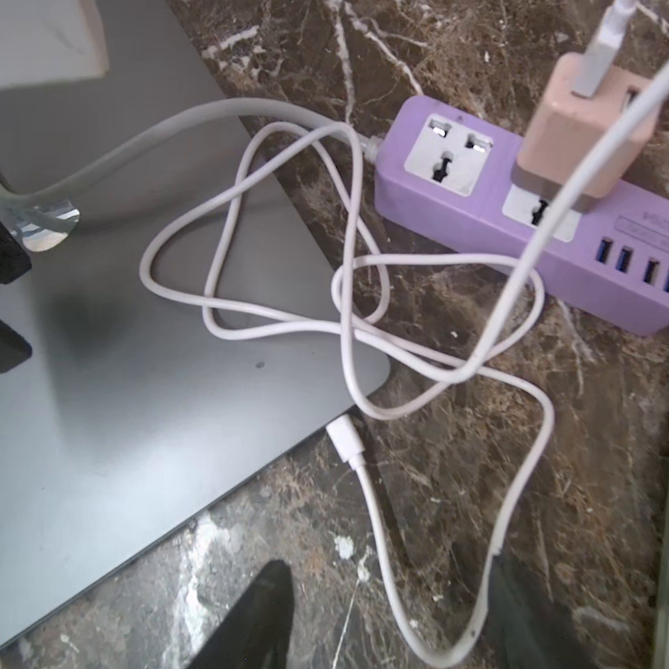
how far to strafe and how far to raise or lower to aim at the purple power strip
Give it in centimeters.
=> Right: 10.6 centimeters, then up: 4.1 centimeters.
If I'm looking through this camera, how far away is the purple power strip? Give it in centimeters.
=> About 17.6 centimeters.
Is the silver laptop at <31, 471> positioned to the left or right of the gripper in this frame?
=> Left.
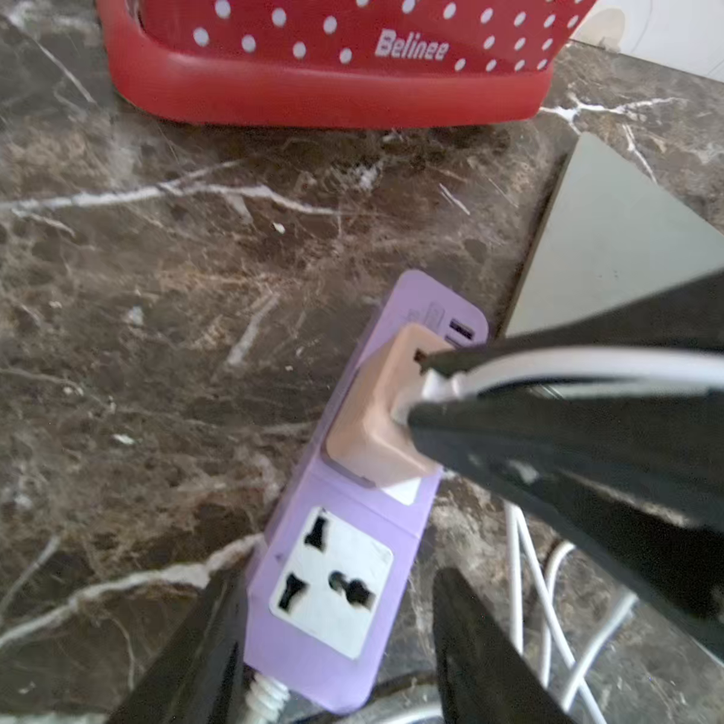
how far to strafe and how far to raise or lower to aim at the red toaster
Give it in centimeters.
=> Left: 0.6 centimeters, then up: 12.0 centimeters.
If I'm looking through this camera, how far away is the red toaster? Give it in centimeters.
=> About 19.9 centimeters.
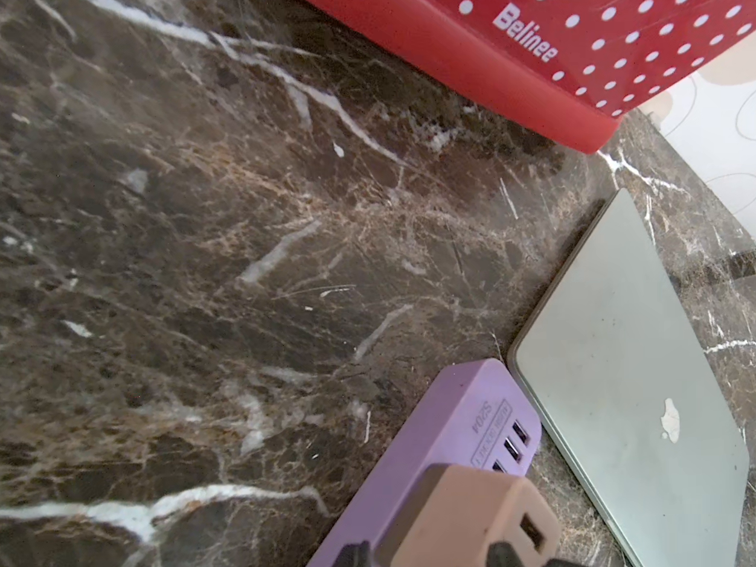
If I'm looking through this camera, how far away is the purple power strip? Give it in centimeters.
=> About 16.9 centimeters.
